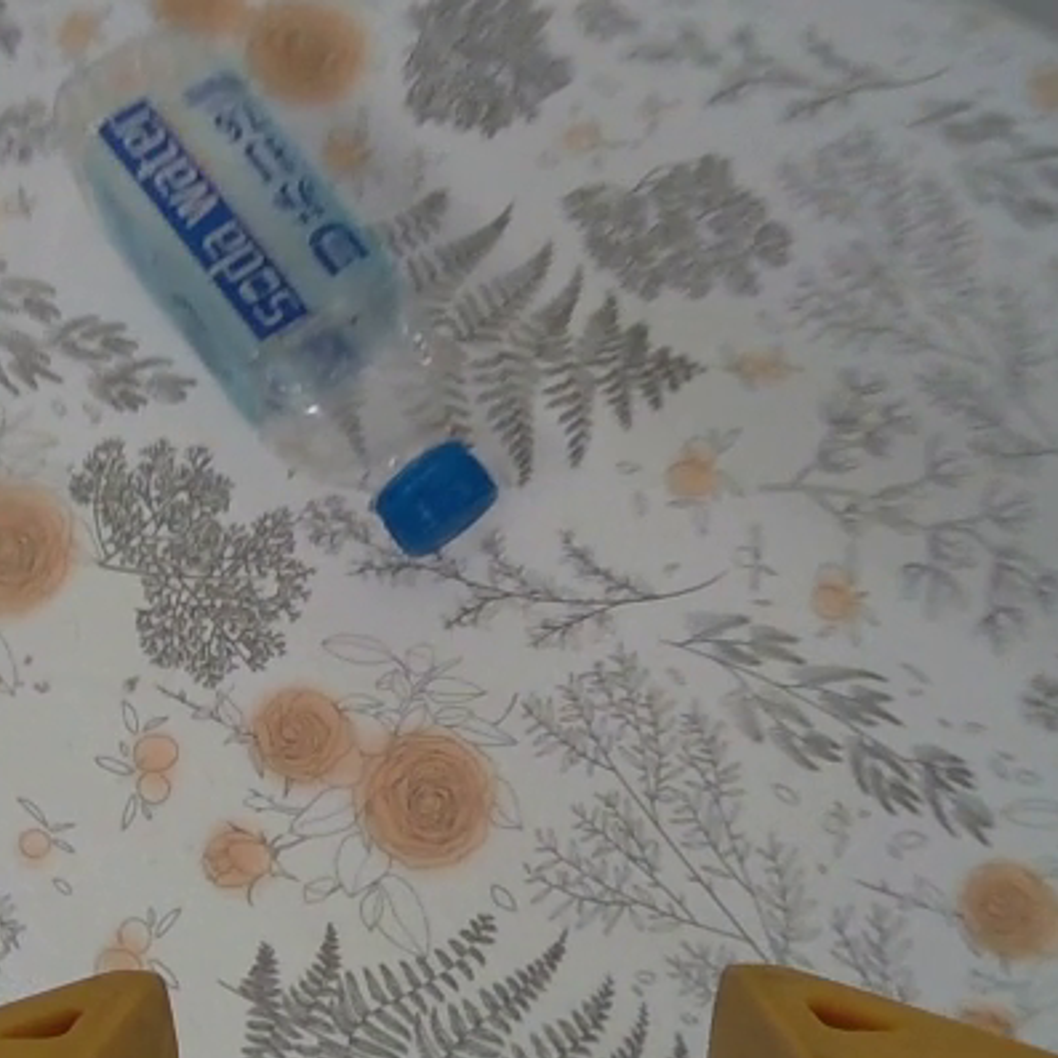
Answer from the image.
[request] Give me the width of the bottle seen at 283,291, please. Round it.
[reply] about 6 cm
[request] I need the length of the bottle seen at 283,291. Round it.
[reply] about 16 cm
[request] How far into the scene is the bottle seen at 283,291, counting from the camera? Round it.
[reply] about 27 cm
